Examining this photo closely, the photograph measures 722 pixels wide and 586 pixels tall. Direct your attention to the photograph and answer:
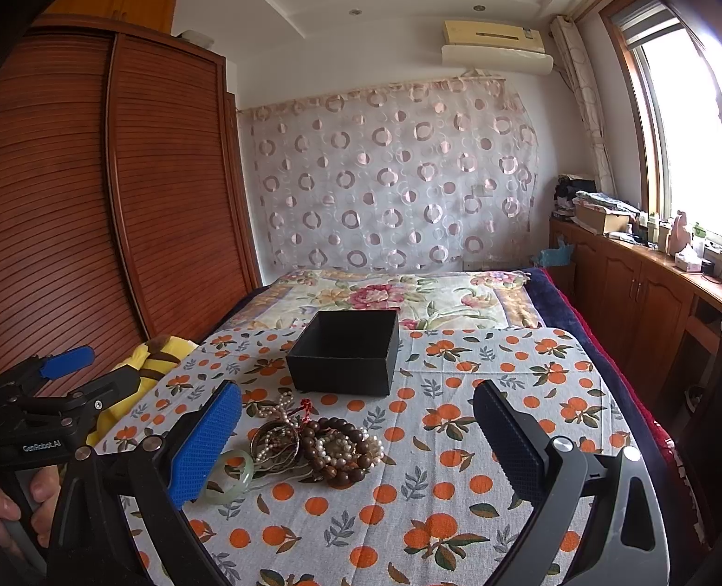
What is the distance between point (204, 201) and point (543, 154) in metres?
2.315

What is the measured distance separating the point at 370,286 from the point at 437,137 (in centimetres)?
131.7

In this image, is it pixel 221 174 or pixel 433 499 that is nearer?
pixel 433 499

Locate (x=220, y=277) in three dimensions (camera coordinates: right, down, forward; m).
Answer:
(-0.674, -0.079, 1.263)

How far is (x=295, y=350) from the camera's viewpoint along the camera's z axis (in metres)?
0.365

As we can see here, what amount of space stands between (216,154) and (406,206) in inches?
55.89

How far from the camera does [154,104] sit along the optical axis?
72.0cm

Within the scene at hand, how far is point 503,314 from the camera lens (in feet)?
3.344

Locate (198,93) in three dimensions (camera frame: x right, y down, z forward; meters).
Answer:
(-0.769, -0.971, 0.957)

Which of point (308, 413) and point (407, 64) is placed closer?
point (308, 413)

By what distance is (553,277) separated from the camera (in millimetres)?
1577

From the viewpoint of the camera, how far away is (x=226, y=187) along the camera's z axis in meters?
1.282

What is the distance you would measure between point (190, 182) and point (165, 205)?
194 millimetres

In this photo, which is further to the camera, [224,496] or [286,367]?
[286,367]

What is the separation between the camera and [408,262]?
2.274 metres

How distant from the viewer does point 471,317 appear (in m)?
1.033

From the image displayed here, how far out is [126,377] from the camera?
0.124m

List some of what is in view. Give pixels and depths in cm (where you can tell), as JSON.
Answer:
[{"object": "pale green jade bangle", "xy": [229, 476]}, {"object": "yellow plush toy", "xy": [146, 367], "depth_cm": 54.7}, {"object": "pearl strand", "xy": [276, 409]}]
